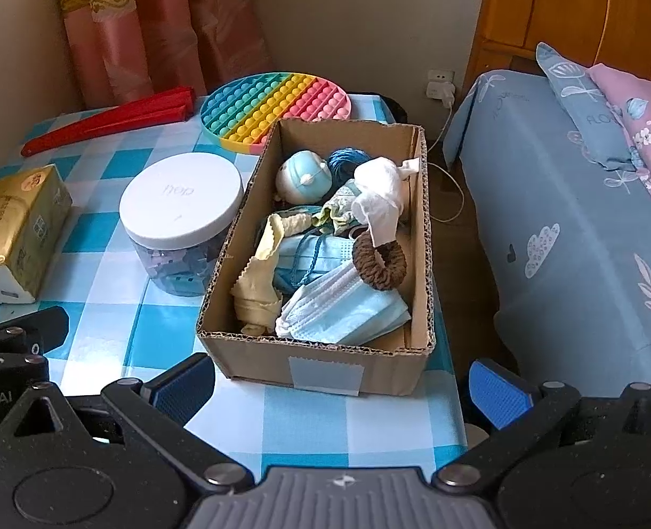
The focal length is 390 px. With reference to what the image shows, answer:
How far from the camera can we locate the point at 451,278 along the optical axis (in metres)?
1.033

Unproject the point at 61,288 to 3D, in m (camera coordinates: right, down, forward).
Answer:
(-0.248, 0.021, 0.312)

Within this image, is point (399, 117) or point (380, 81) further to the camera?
point (380, 81)

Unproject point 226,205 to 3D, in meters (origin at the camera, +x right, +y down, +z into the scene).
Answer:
(-0.071, -0.042, 0.277)

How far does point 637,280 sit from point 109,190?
0.735 m

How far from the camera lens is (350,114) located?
47.6 centimetres

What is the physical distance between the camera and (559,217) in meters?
0.617

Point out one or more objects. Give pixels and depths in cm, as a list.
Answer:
- cardboard box (323, 371): 23.1 cm

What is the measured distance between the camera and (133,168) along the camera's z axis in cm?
42.2

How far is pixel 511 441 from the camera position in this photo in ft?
0.208

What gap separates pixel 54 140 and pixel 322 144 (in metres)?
0.403

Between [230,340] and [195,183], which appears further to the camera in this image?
[195,183]

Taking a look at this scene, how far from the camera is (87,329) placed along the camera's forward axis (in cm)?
28.7

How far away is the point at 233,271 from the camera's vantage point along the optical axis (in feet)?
0.882

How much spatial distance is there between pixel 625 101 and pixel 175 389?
943 mm

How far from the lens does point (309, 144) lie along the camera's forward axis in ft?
1.208

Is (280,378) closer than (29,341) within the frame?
No

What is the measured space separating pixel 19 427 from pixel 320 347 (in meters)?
0.161
